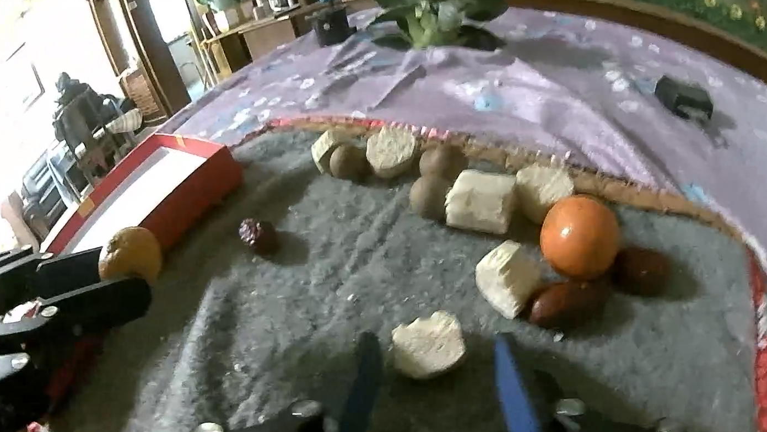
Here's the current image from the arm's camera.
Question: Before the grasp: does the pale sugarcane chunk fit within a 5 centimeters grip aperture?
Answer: Yep.

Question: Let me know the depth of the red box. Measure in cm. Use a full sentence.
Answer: From the lens, the red box is about 18.6 centimeters away.

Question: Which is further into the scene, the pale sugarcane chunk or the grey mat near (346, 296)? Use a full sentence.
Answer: Of the pale sugarcane chunk and the grey mat, the camera is farther from the grey mat.

